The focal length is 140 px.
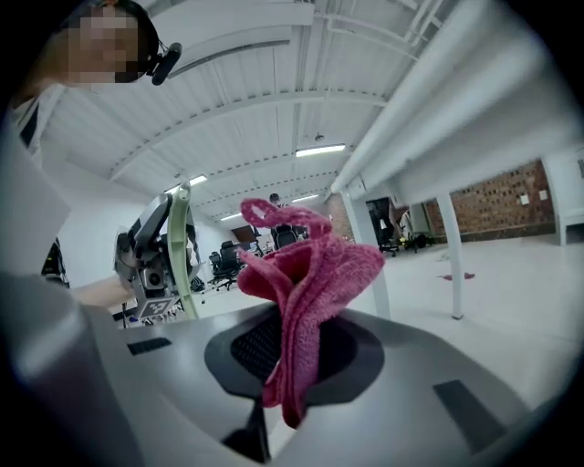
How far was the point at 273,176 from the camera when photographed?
13.529ft

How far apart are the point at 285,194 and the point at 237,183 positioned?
7.572ft

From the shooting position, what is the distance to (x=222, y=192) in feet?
13.727

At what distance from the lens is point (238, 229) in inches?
234.34

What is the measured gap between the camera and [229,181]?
3.647 meters

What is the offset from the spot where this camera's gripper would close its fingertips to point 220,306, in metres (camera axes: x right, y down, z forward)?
(-1.110, 1.035, 1.637)

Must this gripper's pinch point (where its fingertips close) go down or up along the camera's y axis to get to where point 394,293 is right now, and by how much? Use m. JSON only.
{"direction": "down", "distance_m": 0.446}

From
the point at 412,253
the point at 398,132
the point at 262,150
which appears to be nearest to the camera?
the point at 398,132

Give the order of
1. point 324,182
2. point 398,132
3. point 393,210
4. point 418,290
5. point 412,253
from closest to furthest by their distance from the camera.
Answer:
point 398,132 < point 418,290 < point 412,253 < point 393,210 < point 324,182

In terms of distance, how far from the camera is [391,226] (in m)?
2.015

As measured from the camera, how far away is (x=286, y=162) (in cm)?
336.7

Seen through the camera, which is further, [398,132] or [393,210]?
[393,210]

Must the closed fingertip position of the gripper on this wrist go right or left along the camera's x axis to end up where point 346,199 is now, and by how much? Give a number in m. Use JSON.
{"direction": "right", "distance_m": 0.170}

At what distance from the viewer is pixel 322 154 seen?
3532 millimetres

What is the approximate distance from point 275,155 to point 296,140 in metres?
0.660

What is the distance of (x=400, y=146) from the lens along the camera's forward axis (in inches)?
6.93

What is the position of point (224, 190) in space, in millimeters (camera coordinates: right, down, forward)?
(-2333, -1383, 4064)

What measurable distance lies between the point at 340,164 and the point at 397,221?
10.450 feet

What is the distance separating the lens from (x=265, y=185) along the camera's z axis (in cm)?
458.1

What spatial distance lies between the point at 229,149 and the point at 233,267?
2.662 metres

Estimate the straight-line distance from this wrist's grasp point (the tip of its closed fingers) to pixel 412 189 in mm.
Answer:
317

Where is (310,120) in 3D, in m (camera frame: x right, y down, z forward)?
(0.294, -2.225, 2.279)

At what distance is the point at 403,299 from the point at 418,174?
1.003 metres

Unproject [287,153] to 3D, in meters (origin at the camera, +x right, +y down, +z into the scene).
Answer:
(-0.203, -2.022, 3.225)

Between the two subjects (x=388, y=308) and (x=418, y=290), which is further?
(x=418, y=290)

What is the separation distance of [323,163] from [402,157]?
4.421m

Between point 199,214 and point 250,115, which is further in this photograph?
point 199,214
